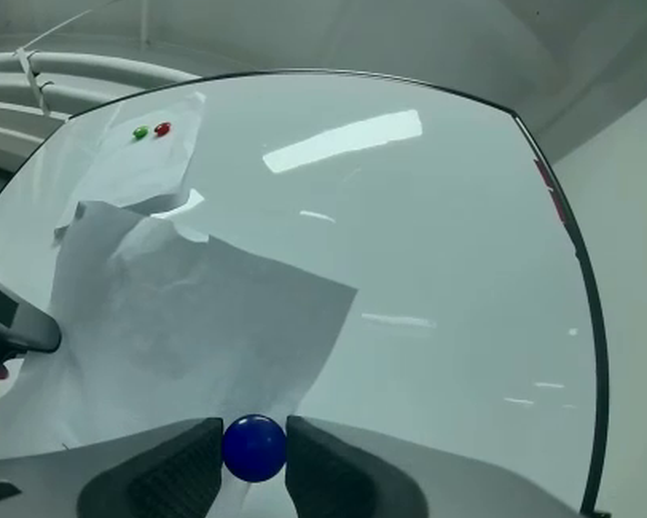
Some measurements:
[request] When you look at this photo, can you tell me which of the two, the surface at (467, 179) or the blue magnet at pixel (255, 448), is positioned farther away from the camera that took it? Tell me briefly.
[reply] The surface at (467, 179) sits farther back.
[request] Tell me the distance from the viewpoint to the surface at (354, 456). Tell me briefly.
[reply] Around 0.064 meters.
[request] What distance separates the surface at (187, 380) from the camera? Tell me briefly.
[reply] I'd say 0.122 meters.
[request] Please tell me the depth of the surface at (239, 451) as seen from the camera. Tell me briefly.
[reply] Close to 0.081 meters.
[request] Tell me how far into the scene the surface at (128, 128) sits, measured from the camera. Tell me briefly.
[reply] Somewhere near 0.338 meters.
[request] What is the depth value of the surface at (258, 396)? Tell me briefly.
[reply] Its depth is about 0.126 meters.
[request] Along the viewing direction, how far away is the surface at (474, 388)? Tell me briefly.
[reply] It's about 0.144 meters away.
